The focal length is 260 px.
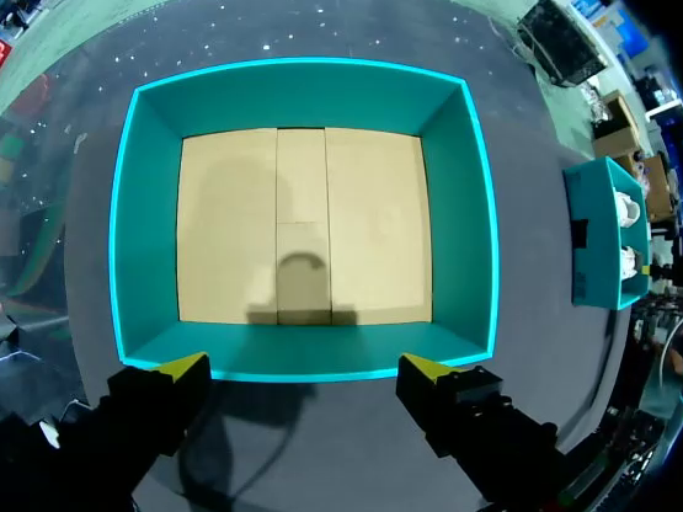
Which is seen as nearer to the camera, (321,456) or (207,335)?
(207,335)

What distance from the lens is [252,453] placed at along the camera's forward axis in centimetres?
31.7

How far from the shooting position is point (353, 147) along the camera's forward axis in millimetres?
341

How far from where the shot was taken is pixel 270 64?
198 mm

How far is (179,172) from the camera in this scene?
1.012 ft

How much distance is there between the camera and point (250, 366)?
0.203 m

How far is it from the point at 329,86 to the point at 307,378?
29.2 centimetres

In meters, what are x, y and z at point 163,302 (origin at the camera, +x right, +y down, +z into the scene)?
(-0.221, 0.057, 0.267)

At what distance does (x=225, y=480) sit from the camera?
0.308 metres

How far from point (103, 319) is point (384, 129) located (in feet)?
1.765

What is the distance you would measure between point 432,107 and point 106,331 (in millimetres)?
594

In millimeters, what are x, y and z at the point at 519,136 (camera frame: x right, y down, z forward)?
(364, -240, 391)

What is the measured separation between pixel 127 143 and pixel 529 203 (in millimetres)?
607

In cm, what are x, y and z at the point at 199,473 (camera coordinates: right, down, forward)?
(-25.0, 40.5, 30.1)

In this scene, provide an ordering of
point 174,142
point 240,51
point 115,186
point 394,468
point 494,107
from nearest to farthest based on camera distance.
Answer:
point 115,186 → point 174,142 → point 240,51 → point 394,468 → point 494,107

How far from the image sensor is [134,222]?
210mm

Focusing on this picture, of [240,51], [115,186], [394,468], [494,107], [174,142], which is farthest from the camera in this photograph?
[494,107]

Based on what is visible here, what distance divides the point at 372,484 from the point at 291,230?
1.553ft

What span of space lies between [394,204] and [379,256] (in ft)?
0.242

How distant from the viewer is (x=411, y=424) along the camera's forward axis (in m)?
0.353

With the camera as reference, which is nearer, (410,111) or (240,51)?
(410,111)

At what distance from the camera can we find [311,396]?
0.332 m

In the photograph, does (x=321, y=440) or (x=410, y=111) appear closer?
(x=410, y=111)
